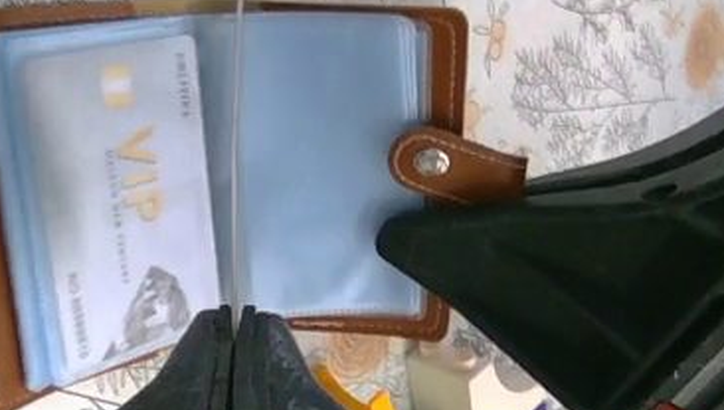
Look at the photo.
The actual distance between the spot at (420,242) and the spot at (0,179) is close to 11.7 cm.
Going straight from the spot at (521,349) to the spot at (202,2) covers 13.6 cm.
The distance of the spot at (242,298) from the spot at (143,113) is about 6.4 cm.
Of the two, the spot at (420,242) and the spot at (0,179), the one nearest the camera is the spot at (0,179).
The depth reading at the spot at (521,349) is 24.6 cm.
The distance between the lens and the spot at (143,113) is 22.8 cm.
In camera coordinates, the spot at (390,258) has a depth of 25.4 cm.
